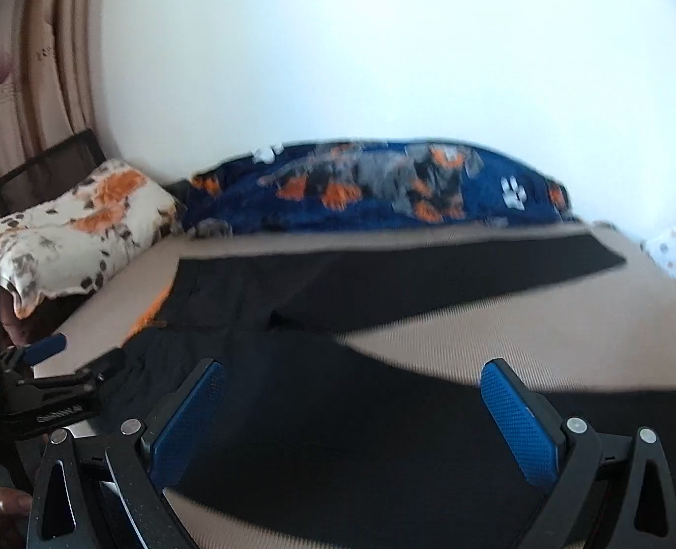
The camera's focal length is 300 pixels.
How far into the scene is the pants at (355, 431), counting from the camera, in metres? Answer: 0.236
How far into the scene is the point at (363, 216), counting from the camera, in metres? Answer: 0.589
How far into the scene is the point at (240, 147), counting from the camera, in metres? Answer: 0.750
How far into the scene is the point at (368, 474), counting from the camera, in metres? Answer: 0.201
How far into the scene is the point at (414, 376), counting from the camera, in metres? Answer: 0.279
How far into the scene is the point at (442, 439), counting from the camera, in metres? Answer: 0.216
